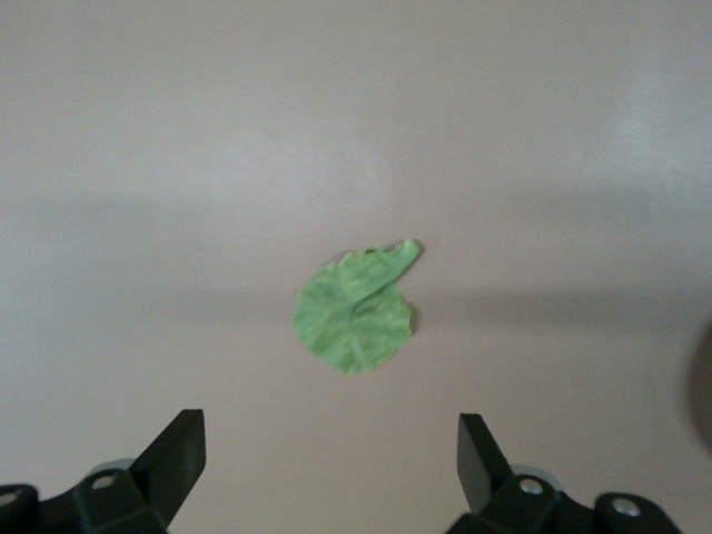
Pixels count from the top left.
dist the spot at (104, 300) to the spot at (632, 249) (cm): 50.4
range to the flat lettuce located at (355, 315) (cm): 40.0
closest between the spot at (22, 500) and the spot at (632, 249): spot at (22, 500)
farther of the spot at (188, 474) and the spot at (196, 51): spot at (196, 51)
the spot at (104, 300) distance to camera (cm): 44.8
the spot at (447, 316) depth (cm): 39.0
